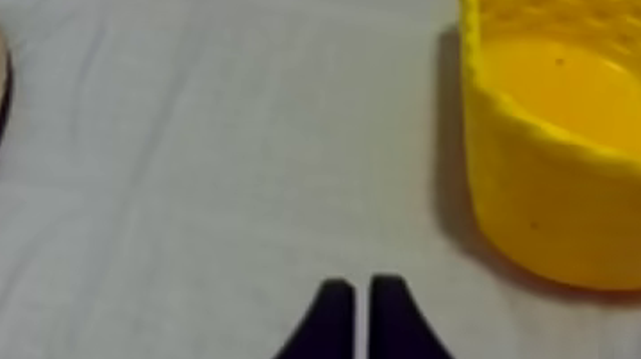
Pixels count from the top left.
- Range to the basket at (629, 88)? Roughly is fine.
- ~41 centimetres
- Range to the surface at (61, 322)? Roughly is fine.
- ~28 centimetres
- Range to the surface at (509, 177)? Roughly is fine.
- ~27 centimetres
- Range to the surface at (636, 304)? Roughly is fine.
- ~31 centimetres
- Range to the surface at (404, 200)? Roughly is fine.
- ~34 centimetres
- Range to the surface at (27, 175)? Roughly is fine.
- ~33 centimetres
